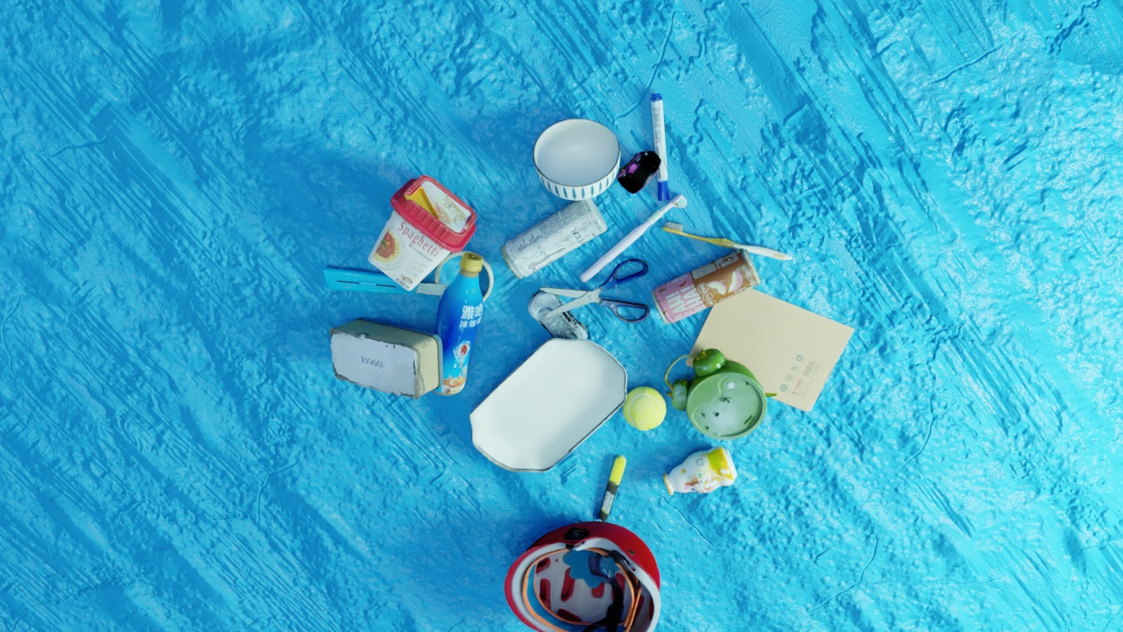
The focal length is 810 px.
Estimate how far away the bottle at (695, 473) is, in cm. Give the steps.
Opposite edges: (665, 484), (733, 462)
Physical size ≈ 11.0 cm
Apparent size = sqrt((733 - 665)^2 + (484 - 462)^2) = 71 px
Depth = focal length * physical size / apparent size = 810 * 11.0 / 71 = 125.5 cm
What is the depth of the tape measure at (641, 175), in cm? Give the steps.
Opposite edges: (622, 187), (657, 154)
Physical size ≈ 6.5 cm
Apparent size = sqrt((657 - 622)^2 + (187 - 154)^2) = 48 px
Depth = focal length * physical size / apparent size = 810 * 6.5 / 48 = 109.7 cm
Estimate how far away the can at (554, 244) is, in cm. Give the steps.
Opposite edges: (507, 264), (599, 210)
Physical size ≈ 15.1 cm
Apparent size = sqrt((599 - 507)^2 + (264 - 210)^2) = 107 px
Depth = focal length * physical size / apparent size = 810 * 15.1 / 107 = 114.3 cm
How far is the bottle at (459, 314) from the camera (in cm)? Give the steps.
Opposite edges: (472, 252), (443, 394)
Physical size ≈ 21.1 cm
Apparent size = sqrt((472 - 443)^2 + (394 - 252)^2) = 145 px
Depth = focal length * physical size / apparent size = 810 * 21.1 / 145 = 117.9 cm
